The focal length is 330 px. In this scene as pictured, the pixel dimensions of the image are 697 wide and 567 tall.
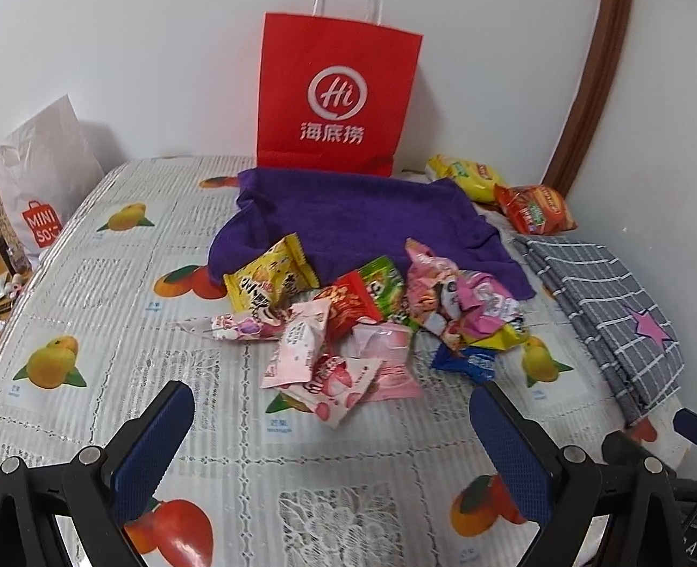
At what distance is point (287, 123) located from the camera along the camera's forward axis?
44.2 centimetres

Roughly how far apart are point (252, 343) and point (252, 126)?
1.441 ft

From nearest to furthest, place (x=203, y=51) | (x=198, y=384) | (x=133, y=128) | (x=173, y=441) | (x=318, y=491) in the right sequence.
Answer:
(x=173, y=441) → (x=318, y=491) → (x=198, y=384) → (x=203, y=51) → (x=133, y=128)

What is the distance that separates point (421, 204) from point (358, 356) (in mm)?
321

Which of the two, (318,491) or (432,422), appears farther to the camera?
(432,422)

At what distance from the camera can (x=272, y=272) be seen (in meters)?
0.274

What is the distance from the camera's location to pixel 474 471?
0.210 meters

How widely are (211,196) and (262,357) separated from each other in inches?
11.42

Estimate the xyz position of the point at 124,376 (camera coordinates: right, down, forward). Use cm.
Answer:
(-18.4, 7.6, 22.0)

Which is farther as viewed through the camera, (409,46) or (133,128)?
(133,128)

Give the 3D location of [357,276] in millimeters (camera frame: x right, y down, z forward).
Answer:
(8, -6, 294)

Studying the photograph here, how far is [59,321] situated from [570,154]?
99.1 centimetres

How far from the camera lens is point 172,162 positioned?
509 mm

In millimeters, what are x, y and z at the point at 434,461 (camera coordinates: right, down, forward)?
(65, 131, 214)

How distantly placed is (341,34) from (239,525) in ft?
1.741

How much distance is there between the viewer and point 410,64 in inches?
15.80

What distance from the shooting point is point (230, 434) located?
8.00 inches

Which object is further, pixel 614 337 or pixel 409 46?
pixel 409 46

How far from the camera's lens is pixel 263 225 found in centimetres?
34.5

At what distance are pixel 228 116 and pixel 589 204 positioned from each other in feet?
2.642

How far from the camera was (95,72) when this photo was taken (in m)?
0.370

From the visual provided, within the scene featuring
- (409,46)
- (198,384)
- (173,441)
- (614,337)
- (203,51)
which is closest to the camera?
(173,441)

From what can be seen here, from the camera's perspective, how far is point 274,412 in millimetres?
223
